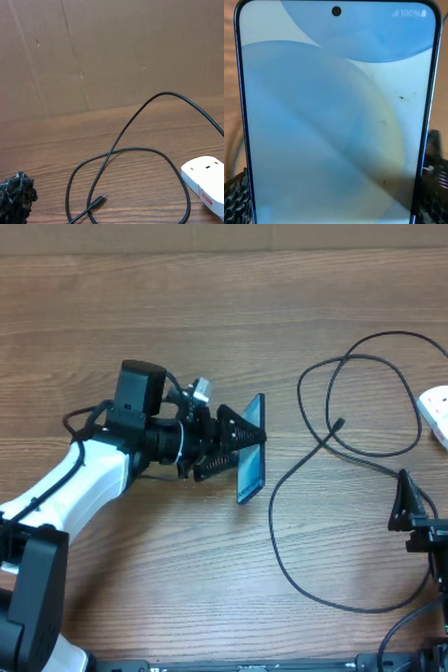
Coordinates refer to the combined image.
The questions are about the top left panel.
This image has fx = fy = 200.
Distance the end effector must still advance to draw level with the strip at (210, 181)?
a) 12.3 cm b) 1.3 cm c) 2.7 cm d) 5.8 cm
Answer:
a) 12.3 cm
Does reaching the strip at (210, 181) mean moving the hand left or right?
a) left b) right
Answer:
b) right
